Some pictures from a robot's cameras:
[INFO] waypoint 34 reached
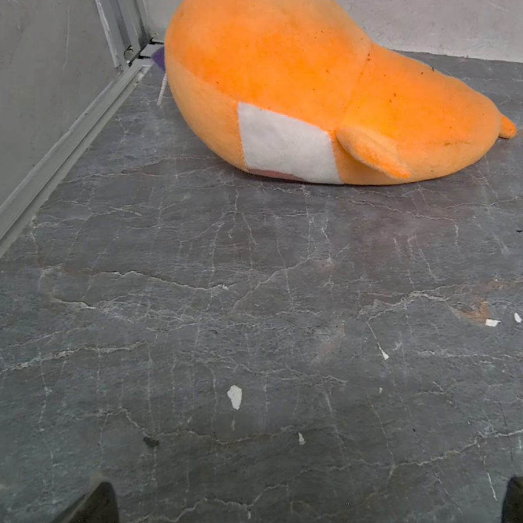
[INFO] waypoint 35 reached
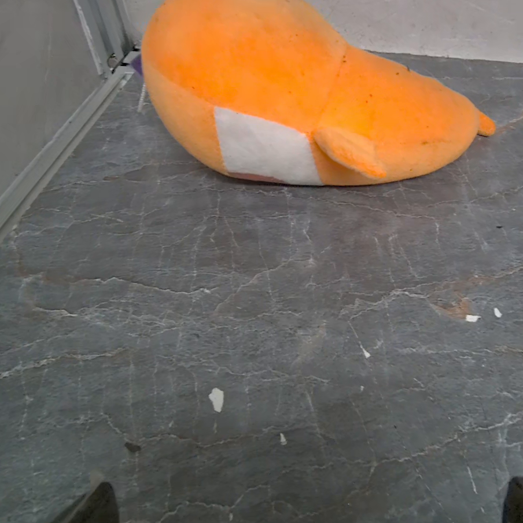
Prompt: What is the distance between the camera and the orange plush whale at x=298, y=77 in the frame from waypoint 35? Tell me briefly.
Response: 19.6 cm from the camera.

